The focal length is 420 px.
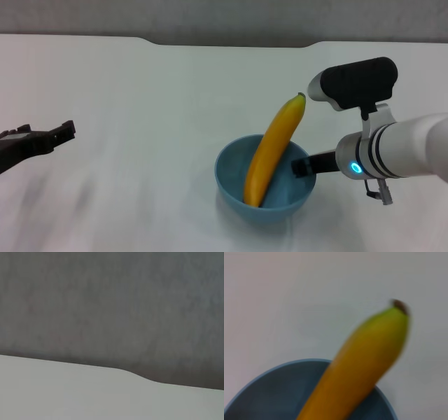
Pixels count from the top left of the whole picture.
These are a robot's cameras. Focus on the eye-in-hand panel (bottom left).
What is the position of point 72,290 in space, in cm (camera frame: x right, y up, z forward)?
(-4.4, 5.0, 47.3)

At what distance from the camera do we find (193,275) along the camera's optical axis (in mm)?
469

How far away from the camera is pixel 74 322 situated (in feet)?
1.623

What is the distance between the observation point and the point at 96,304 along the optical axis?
19.02 inches

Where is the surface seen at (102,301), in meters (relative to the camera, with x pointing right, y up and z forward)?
(-0.011, 0.039, 0.482)

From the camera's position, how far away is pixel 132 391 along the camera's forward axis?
19.77 inches

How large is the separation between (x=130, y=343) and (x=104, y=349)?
3.3 cm

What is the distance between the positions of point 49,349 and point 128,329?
3.91 inches

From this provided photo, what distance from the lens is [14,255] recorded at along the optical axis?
17.61 inches

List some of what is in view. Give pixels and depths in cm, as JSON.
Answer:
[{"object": "grey wall", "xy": [108, 278], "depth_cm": 46.5}]

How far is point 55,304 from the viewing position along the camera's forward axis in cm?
48.1

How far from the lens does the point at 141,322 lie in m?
0.500

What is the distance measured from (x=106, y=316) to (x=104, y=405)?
10.4 cm

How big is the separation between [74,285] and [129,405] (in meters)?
0.151

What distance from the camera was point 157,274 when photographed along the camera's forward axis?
0.466 m
